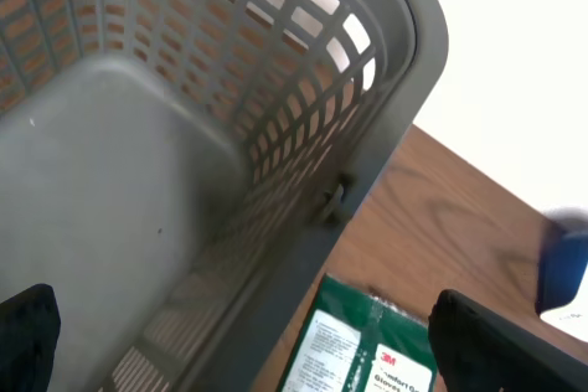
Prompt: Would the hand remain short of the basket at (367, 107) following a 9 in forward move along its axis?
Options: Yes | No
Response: No

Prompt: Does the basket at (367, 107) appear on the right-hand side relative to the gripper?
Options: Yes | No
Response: Yes

